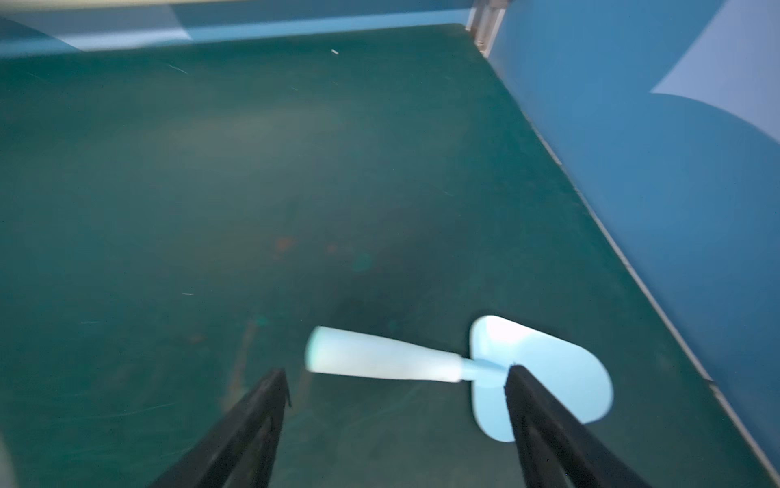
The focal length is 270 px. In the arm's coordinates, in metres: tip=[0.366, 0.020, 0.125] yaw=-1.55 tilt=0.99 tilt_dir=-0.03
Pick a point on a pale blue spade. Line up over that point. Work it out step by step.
Pale blue spade: at (347, 353)
Spot straight below the gripper: (378, 384)
Offset right in the image ~ -0.021 m
Offset up in the image ~ 0.016 m
Image right, in the arm's axes = (cos(yaw), sin(yaw)) = (cos(-1.55), sin(-1.55)) = (0.021, -1.000)
Image up, in the arm's axes = (-sin(yaw), cos(yaw)) = (1.000, 0.021)
Move = offset right * image right + offset up * image up = -0.021 * (0.021, -1.000) + 0.016 * (1.000, 0.021) = (0.016, 0.021) m
New position = tip + move = (0.366, 0.020) + (0.016, 0.021) = (0.382, 0.041) m
Length of the move = sqrt(0.016**2 + 0.021**2) = 0.026 m
Already lined up (within 0.02 m)? 0.026 >= 0.02, so no
